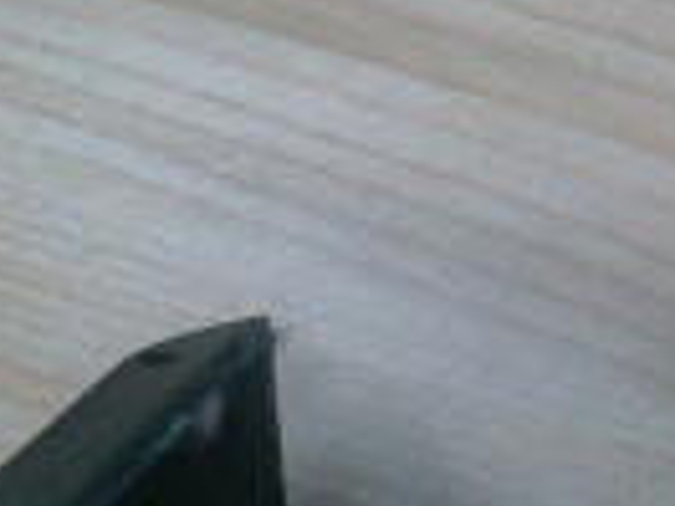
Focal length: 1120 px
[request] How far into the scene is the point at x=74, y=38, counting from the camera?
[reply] 14.4 cm from the camera.
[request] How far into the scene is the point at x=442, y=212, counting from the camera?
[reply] 12.2 cm from the camera.
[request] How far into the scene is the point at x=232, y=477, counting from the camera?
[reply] 8.5 cm from the camera.
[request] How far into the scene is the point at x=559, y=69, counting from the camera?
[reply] 12.9 cm from the camera.
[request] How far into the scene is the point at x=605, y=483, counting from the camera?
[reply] 10.2 cm from the camera.
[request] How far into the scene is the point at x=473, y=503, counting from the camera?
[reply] 10.4 cm from the camera.
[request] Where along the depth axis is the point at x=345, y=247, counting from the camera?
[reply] It's 12.1 cm away.
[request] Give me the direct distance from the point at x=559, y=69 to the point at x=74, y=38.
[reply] 5.8 cm
